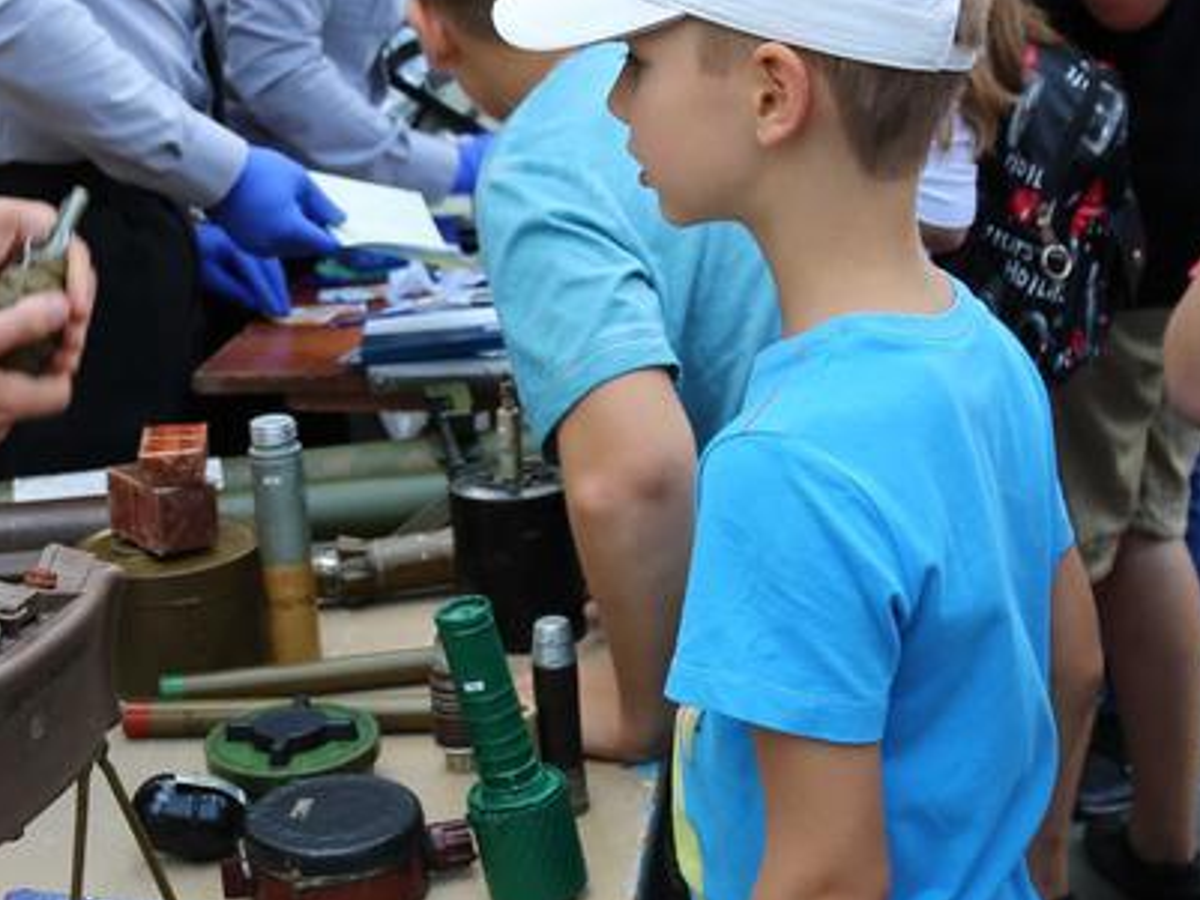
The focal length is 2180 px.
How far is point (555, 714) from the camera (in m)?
1.932
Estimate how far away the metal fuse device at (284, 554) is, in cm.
224.2
